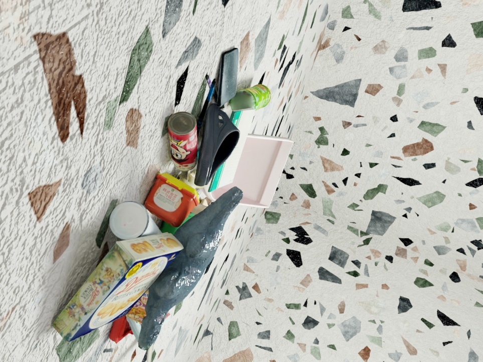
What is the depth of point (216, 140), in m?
0.97
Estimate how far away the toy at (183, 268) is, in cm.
88.3
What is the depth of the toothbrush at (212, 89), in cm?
104.3
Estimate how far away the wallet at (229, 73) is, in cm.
105.7
